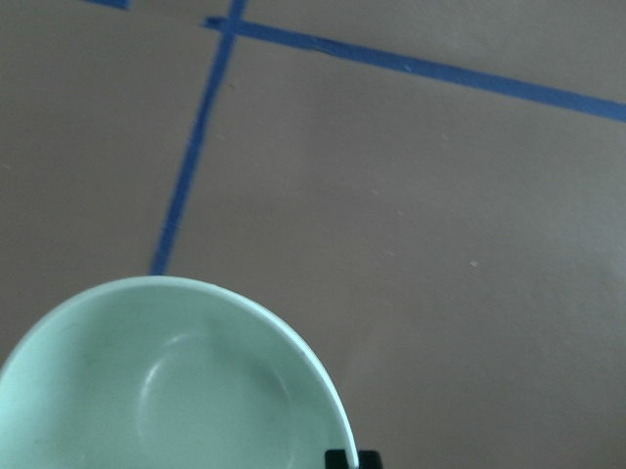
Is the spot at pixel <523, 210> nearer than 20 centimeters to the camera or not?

no

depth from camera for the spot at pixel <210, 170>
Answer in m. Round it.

around 0.28 meters

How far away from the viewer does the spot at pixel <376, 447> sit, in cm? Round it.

around 25 centimeters

